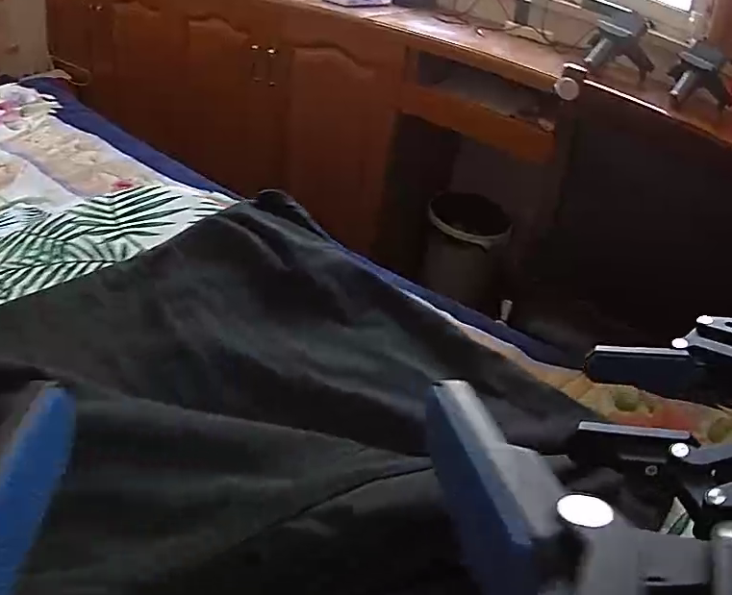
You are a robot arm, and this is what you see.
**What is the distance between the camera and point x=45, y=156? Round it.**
97cm

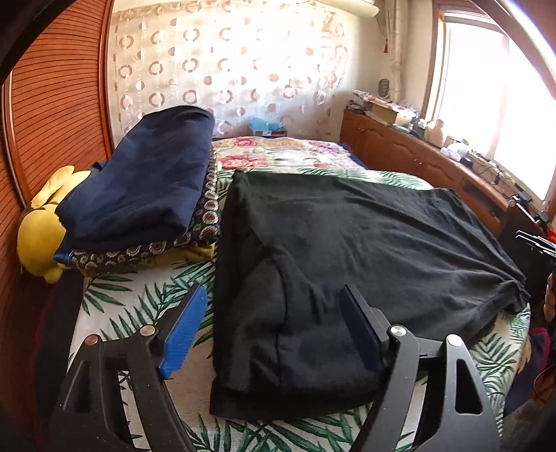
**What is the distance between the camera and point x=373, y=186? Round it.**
34cm

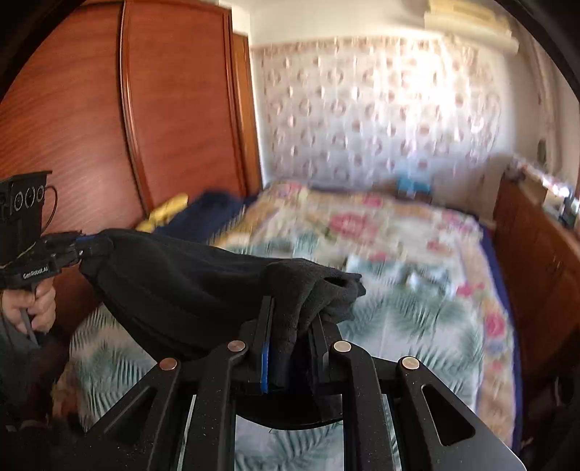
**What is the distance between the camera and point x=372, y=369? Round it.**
6cm

